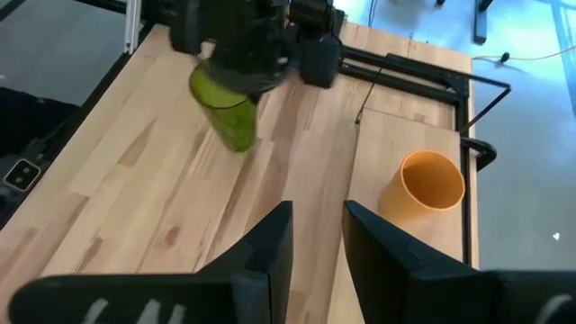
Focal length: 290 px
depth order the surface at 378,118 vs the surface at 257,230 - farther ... the surface at 378,118
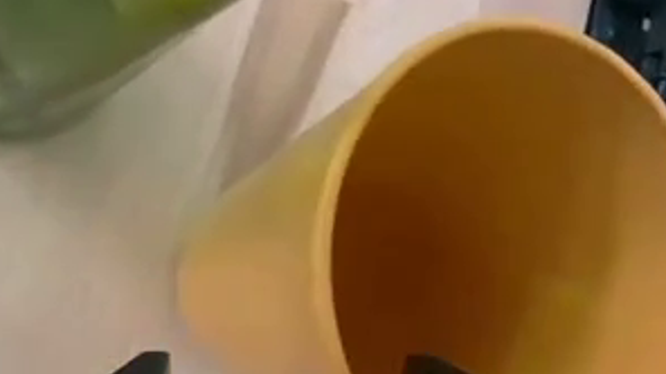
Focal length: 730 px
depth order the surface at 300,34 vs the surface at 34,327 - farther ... the surface at 300,34
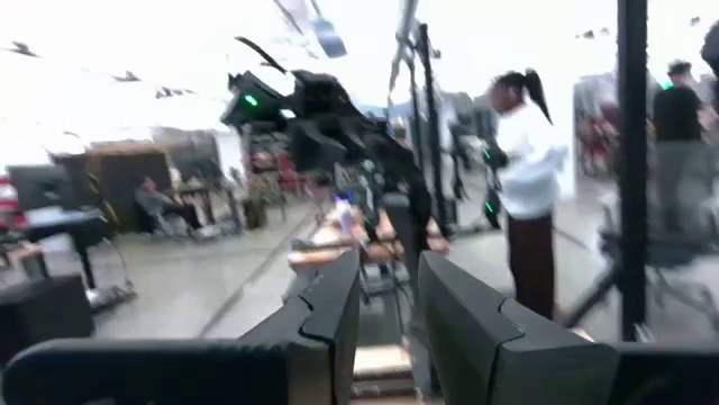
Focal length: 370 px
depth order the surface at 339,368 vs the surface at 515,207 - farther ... the surface at 515,207
